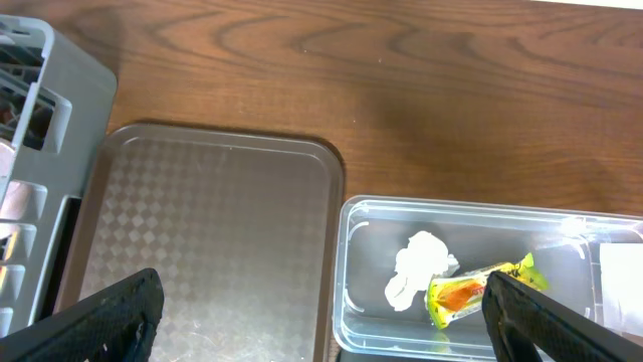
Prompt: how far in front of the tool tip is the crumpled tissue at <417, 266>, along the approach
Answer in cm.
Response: 21.0

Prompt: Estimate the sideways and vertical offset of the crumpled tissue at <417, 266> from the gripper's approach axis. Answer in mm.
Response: right 105 and down 160

